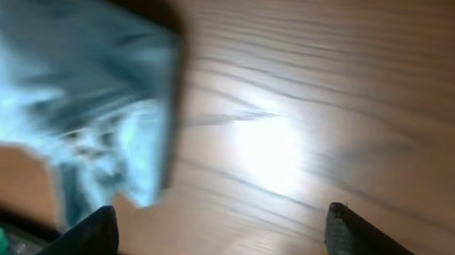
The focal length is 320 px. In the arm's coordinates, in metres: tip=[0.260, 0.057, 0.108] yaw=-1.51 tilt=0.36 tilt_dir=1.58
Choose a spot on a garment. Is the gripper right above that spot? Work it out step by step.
Garment: pixel (45, 67)
Spot straight below the gripper: (290, 95)
Error right in the picture ≈ -0.133 m
Error up in the picture ≈ 0.019 m
Picture right, in the arm's axes = (cos(yaw), sin(yaw)) = (cos(-1.51), sin(-1.51)) = (0.061, -0.998)
Picture up, in the arm's axes = (-sin(yaw), cos(yaw)) = (0.998, 0.061)
Move = error right × picture right + error up × picture up = -0.133 × (0.061, -0.998) + 0.019 × (0.998, 0.061) = (0.011, 0.134) m
Goal = tip + move = (0.260, 0.057) + (0.011, 0.134) = (0.271, 0.191) m
Distance to move = √(0.011² + 0.134²) = 0.134 m
Lined up (within 0.02 m)? 0.134 ≥ 0.02, so no
